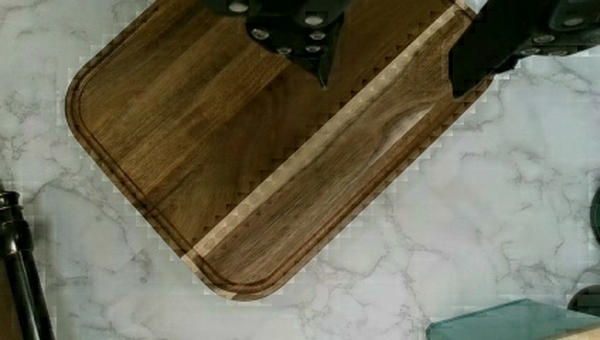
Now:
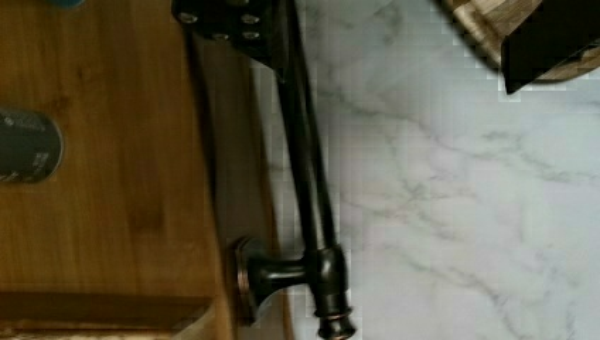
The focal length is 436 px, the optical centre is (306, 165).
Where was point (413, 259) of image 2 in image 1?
out of view
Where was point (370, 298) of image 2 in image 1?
out of view
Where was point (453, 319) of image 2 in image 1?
out of view
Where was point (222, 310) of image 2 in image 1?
out of view
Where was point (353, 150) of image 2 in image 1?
out of view
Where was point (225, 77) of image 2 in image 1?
out of view
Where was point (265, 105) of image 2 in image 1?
out of view
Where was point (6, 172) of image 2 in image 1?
out of view
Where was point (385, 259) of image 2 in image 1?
out of view
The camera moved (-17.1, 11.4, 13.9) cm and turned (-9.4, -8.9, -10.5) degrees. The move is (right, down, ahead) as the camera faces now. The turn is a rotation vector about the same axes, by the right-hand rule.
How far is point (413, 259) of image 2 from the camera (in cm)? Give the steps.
Same point in image 1: out of view, so can't triangulate
Depth by eye ≈ 33.5 cm
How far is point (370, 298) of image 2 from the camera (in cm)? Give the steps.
Same point in image 1: out of view, so can't triangulate
Depth by eye ≈ 34.1 cm
